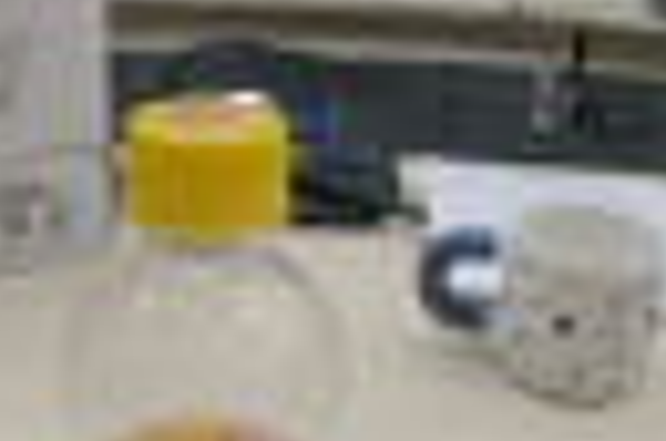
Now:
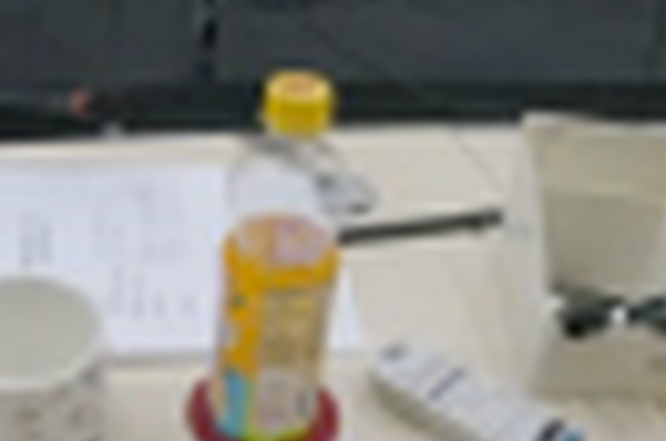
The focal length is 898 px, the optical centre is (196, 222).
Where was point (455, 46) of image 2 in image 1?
out of view
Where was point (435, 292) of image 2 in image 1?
out of view
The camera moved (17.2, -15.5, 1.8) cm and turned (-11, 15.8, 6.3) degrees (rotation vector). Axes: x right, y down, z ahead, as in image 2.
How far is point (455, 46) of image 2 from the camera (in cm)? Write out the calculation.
In image 1: out of view, so can't triangulate
Estimated depth ≈ 207.6 cm
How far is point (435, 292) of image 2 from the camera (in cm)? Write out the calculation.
In image 1: out of view, so can't triangulate
Estimated depth ≈ 63.1 cm
